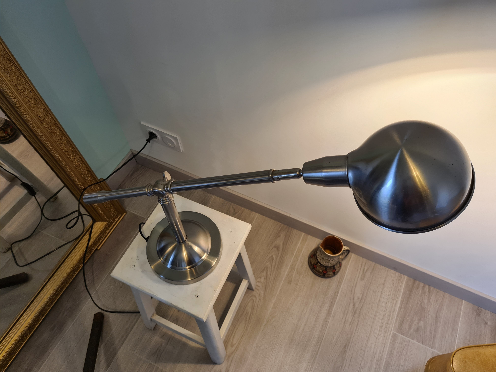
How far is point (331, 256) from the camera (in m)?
1.25
